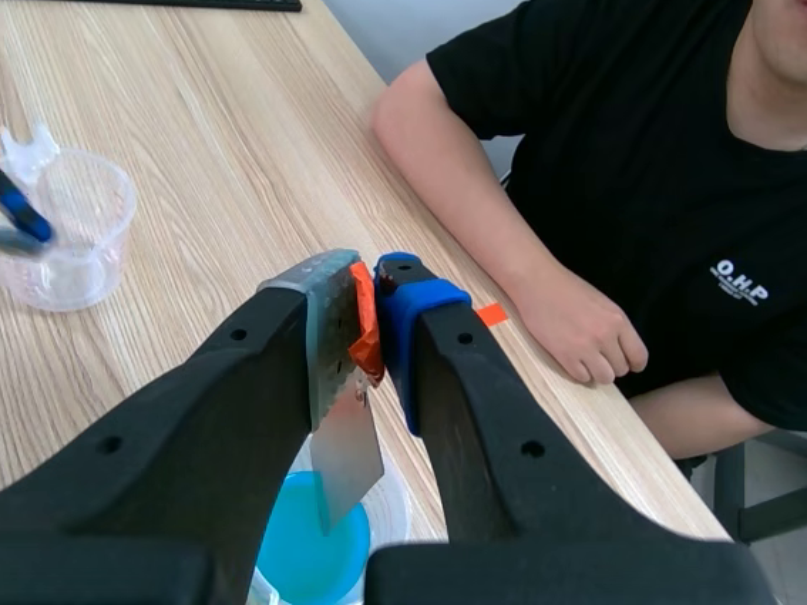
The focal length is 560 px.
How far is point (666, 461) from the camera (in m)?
0.509
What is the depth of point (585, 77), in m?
0.561
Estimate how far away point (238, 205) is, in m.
0.510
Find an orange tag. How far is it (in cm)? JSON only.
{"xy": [365, 352], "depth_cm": 11.6}
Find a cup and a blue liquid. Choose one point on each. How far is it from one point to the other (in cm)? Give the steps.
Cup: pixel (83, 192), depth ≈ 39.6 cm
Blue liquid: pixel (310, 568), depth ≈ 33.7 cm
Offset in the image plane ≈ 29.5 cm
Depth offset = 39.6 − 33.7 = 5.9 cm
Distance = √(offset in the image plane² + depth offset²) = √(29.5² + 5.9²) = 30.1 cm
